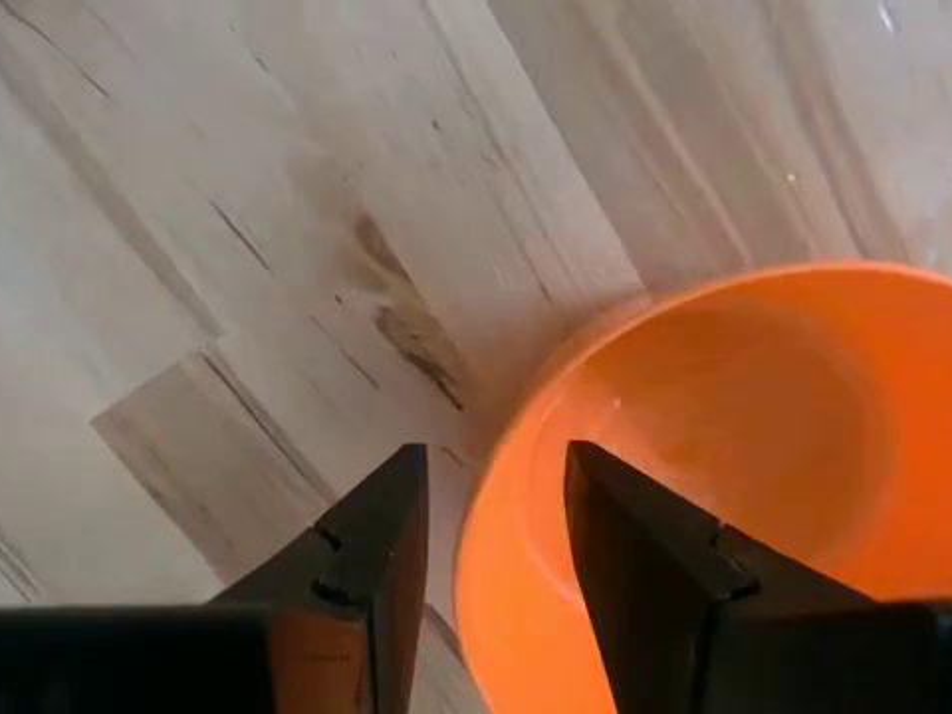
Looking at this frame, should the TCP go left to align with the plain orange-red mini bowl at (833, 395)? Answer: no
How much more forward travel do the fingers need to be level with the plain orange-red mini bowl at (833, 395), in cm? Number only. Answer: 4.4
